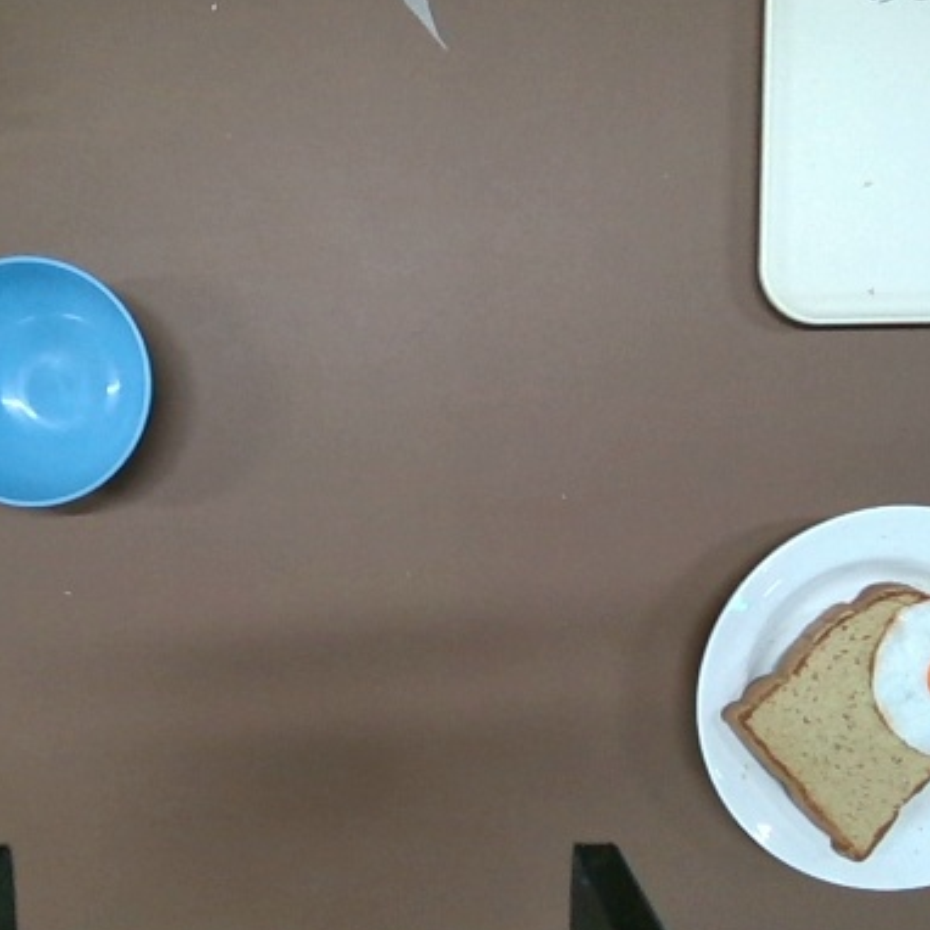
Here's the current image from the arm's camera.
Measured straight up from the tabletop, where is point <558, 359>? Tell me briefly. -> Its height is 0.0 centimeters.
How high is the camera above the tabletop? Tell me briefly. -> The camera is at 55.4 centimeters.
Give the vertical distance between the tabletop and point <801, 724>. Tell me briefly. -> Its height is 2.9 centimeters.
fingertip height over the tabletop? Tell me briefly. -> The tips are 39.7 centimeters up.
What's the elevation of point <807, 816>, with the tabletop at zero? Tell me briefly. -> Its height is 2.1 centimeters.
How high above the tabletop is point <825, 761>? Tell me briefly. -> Its height is 3.0 centimeters.
